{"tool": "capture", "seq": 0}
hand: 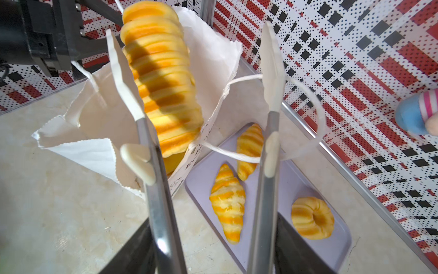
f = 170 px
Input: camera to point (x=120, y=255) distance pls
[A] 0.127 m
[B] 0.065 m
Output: [B] 0.065 m
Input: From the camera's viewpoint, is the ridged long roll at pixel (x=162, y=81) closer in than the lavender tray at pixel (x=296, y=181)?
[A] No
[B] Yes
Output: [B] Yes
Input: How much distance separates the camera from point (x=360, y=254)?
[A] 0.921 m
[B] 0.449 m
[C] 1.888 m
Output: [B] 0.449 m
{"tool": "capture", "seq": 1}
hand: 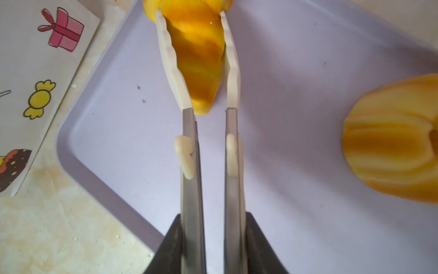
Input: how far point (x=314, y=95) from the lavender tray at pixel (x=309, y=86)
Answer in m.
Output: 0.009 m
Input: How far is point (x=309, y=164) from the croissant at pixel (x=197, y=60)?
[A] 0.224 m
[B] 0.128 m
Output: [B] 0.128 m
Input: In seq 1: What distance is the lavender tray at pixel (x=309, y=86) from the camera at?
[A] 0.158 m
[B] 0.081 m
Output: [A] 0.158 m
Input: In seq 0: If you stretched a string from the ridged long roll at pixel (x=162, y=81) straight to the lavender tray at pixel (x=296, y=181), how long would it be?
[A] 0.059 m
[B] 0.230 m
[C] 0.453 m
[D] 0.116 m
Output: [C] 0.453 m
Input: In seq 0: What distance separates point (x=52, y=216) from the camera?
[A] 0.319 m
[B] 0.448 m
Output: [A] 0.319 m
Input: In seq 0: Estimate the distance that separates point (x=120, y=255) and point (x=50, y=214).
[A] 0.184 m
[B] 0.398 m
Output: [B] 0.398 m
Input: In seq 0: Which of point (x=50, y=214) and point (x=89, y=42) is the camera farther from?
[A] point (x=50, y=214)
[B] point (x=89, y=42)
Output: [A] point (x=50, y=214)
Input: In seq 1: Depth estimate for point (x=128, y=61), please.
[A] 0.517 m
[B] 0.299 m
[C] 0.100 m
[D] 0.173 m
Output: [D] 0.173 m
